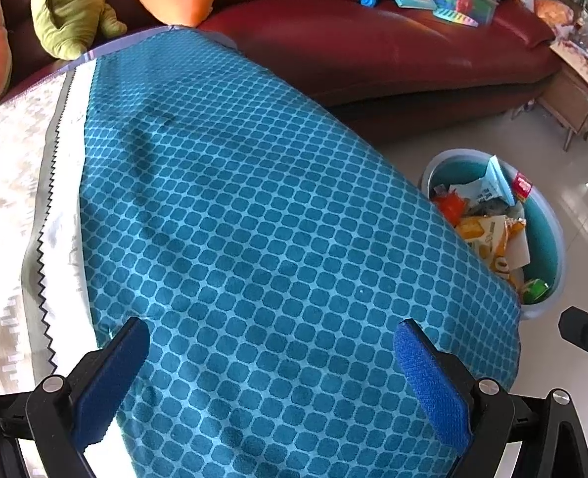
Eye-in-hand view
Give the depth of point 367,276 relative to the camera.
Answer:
Maybe 190 mm.
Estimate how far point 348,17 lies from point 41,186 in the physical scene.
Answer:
~821 mm
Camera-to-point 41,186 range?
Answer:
About 221 mm.
